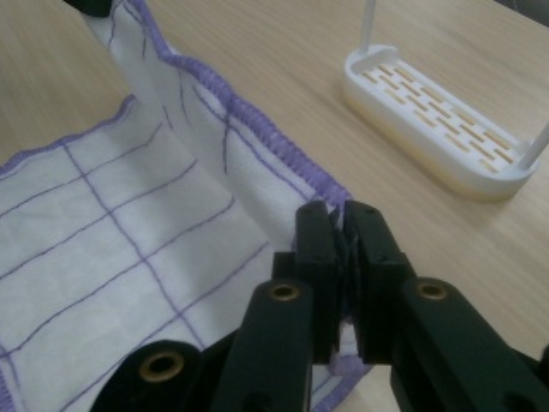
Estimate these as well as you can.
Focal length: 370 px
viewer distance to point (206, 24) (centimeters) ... 37.6
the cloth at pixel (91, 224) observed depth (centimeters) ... 24.5
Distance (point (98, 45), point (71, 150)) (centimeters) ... 13.3
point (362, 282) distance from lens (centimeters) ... 7.8
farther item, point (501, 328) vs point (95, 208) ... point (95, 208)
